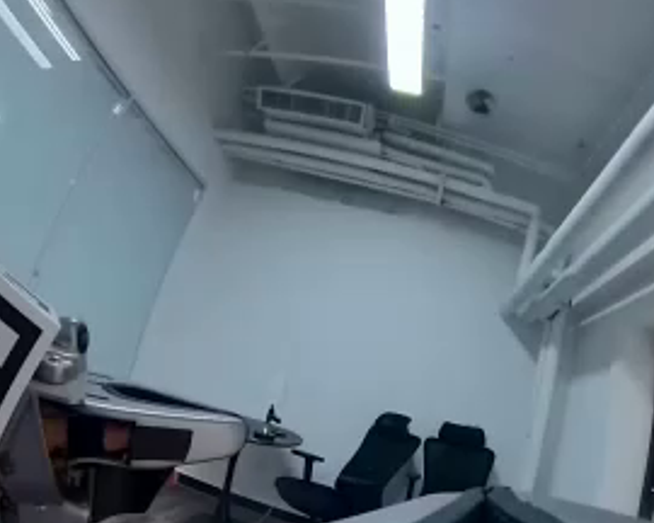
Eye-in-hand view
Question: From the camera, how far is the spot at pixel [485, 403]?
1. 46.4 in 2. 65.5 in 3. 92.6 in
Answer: 3

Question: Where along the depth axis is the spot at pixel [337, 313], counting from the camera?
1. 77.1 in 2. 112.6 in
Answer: 2

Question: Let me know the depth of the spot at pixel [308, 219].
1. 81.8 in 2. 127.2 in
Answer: 2

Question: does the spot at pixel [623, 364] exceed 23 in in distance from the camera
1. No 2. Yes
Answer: 2

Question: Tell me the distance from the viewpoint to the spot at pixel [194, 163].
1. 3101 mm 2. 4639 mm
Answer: 1

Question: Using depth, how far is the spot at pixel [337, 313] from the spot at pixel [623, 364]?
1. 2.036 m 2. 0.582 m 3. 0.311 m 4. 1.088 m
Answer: 1

